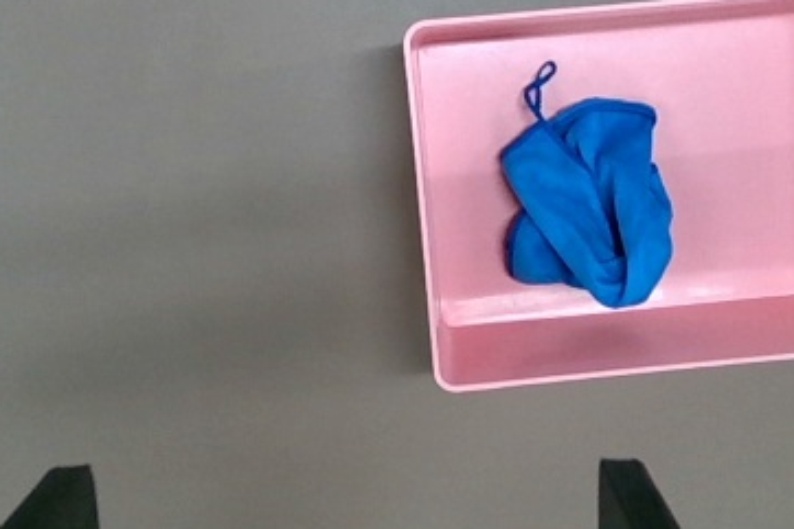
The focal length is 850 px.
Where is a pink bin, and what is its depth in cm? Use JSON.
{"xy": [781, 88], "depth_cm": 62.4}
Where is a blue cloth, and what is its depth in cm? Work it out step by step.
Pixel: (591, 229)
Endpoints: (509, 184), (661, 184)
Size in pixels = 661 − 509 = 152 px
Actual size ≈ 10.9 cm
Distance = focal length × actual size ÷ size in pixels = 850 × 10.9 ÷ 152 = 61.0 cm
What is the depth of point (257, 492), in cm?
66.7
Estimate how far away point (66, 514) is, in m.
0.14
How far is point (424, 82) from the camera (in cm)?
62.2
